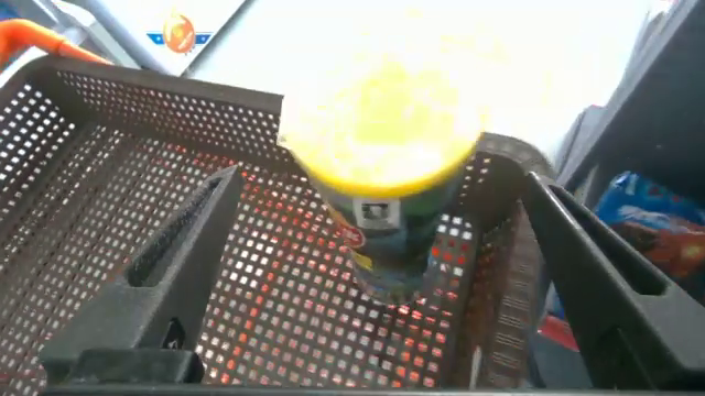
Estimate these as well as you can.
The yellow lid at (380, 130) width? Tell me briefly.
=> The yellow lid at (380, 130): about 5.5 cm.
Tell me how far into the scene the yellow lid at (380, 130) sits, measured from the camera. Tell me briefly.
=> Depth: 11.0 cm.
